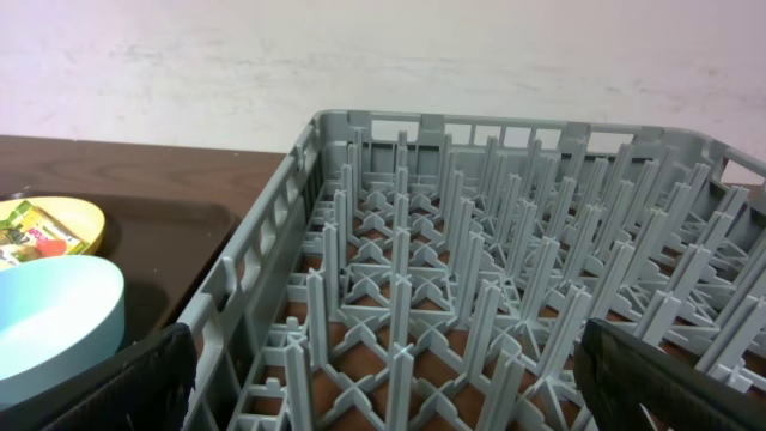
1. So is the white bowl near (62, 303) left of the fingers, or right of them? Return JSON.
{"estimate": "left"}
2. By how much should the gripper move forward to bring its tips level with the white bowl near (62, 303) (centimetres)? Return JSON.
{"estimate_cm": 17.2}
